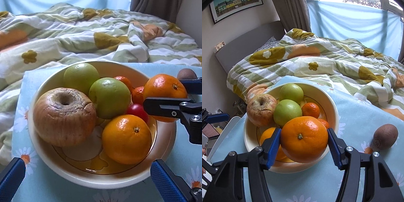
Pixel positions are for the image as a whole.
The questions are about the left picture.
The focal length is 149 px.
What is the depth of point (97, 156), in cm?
18.5
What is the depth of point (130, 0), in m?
1.118
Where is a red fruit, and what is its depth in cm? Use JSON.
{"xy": [138, 111], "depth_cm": 19.4}
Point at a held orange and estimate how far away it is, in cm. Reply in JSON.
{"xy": [164, 90], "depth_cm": 14.2}
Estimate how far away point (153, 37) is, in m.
0.748
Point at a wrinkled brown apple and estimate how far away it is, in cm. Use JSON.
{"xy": [64, 116], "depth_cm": 14.2}
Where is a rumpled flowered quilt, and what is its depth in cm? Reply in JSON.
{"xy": [17, 65], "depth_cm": 53.6}
